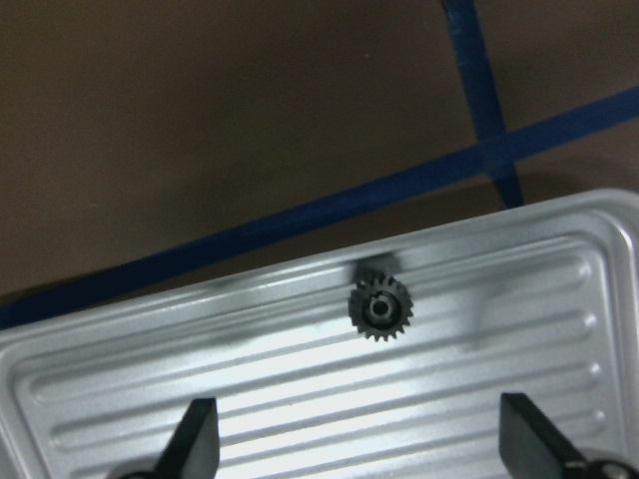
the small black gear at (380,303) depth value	157 millimetres.
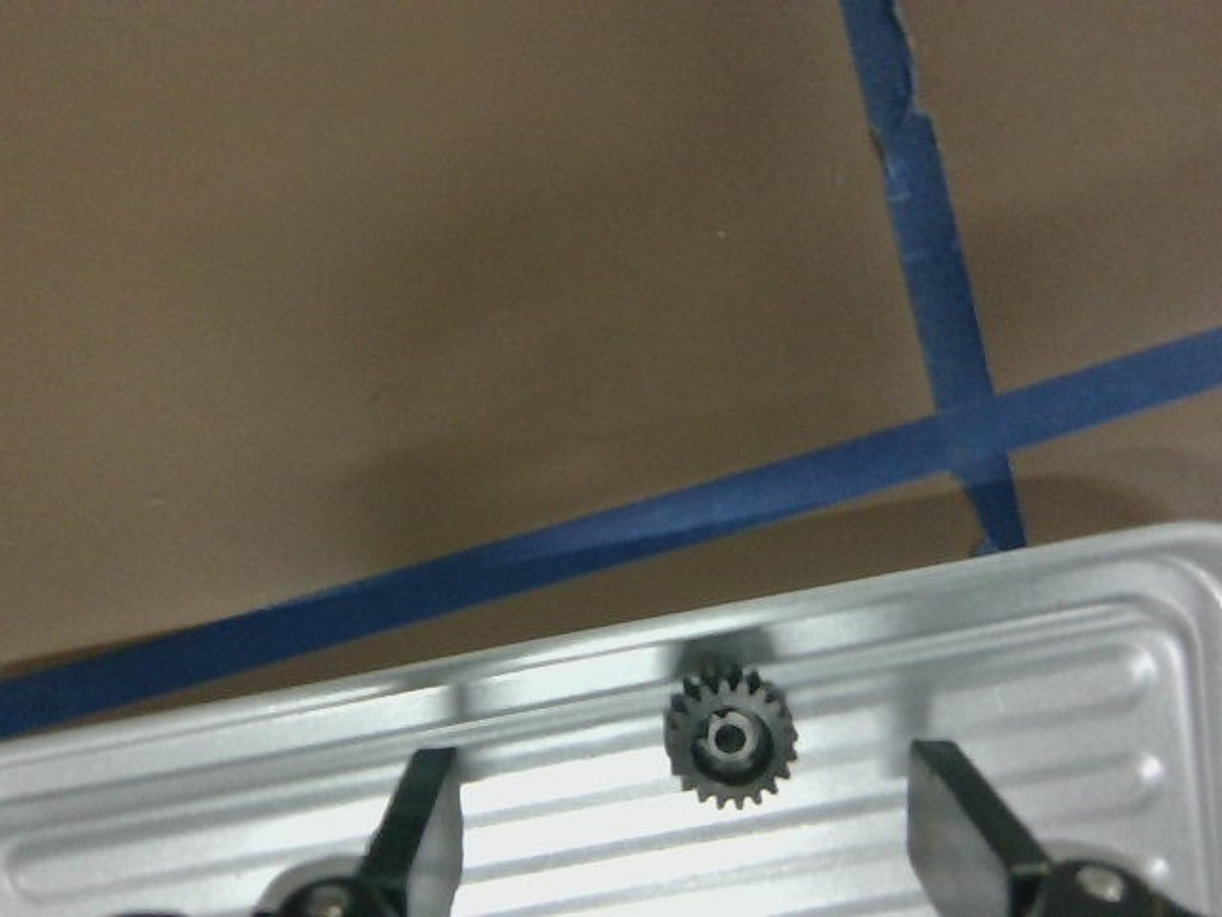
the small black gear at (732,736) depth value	146 millimetres.
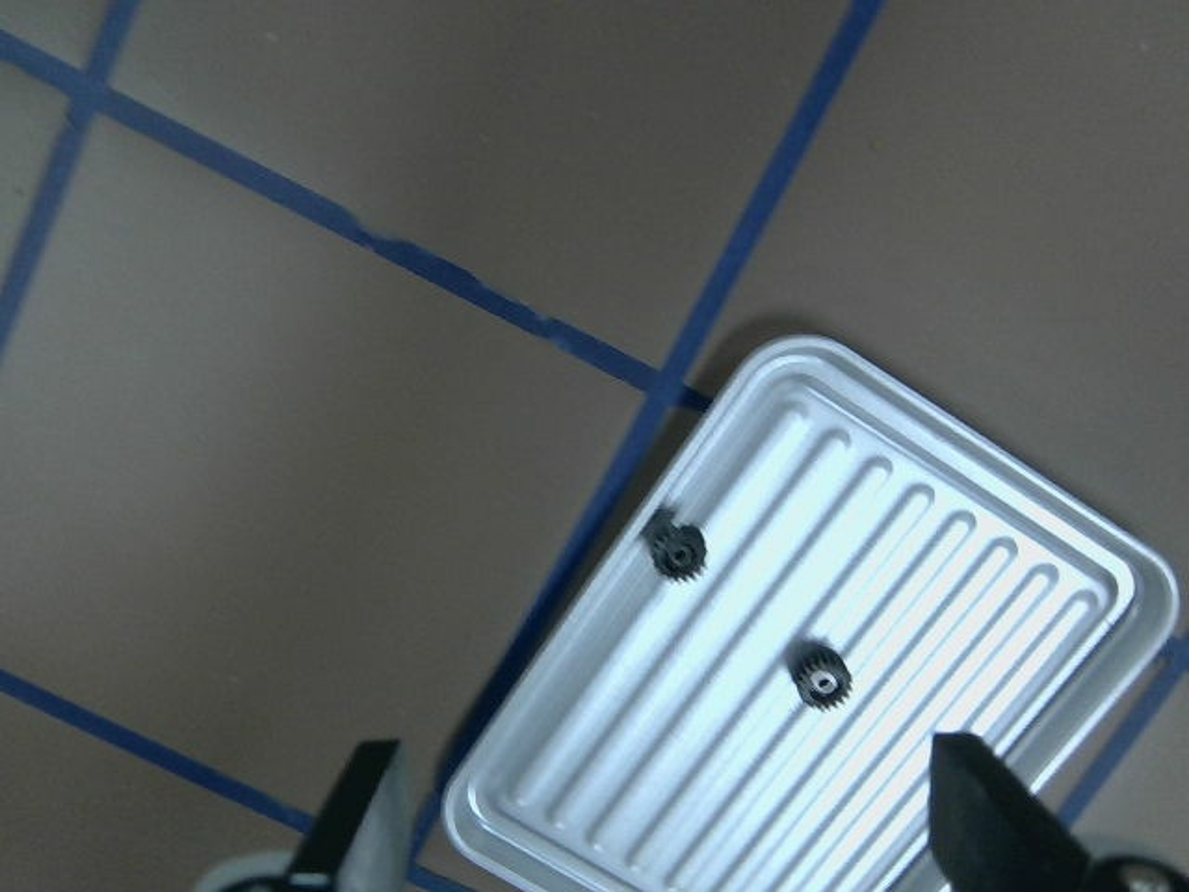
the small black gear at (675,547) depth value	330 millimetres.
